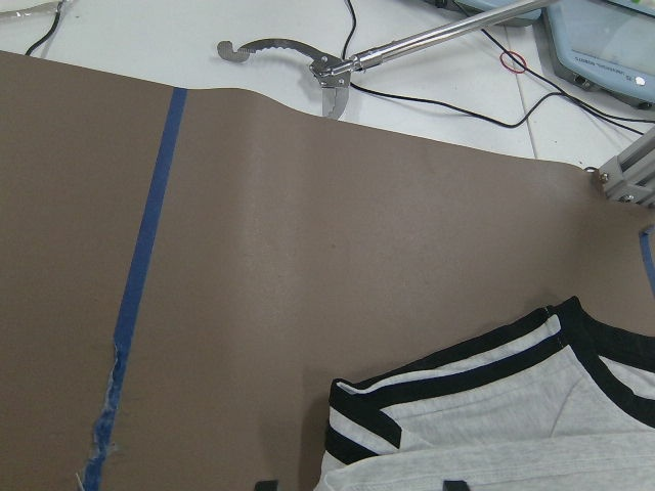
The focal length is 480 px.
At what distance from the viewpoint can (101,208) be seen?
297 mm

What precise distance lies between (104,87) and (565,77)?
2.030ft

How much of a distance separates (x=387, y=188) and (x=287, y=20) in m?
0.335

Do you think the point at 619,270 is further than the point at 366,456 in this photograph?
Yes

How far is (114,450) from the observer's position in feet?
0.786

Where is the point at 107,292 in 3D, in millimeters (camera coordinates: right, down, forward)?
(-127, 25, 275)

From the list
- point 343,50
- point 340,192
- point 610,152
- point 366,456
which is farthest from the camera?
point 610,152

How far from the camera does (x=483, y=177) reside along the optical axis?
1.302ft

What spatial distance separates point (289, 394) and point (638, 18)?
85.2cm

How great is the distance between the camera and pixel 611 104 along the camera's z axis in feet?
2.233

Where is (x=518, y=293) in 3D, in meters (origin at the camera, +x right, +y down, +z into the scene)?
(0.140, 0.033, 0.351)

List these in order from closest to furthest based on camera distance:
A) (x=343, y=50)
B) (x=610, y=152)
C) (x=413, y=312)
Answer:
(x=413, y=312)
(x=343, y=50)
(x=610, y=152)

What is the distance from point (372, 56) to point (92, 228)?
37.5 centimetres

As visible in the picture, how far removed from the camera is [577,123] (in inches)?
25.14

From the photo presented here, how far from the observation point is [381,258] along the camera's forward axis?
33.4cm

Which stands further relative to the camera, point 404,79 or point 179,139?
point 404,79

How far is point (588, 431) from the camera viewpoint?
12.32 inches

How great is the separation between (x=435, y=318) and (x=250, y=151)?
6.96 inches

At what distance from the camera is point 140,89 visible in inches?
13.69

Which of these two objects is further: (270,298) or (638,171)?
(638,171)

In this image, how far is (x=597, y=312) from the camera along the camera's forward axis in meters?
0.362

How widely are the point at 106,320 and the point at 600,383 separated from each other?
326 mm

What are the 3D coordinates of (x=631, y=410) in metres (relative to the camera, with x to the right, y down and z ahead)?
(0.211, 0.113, 0.329)
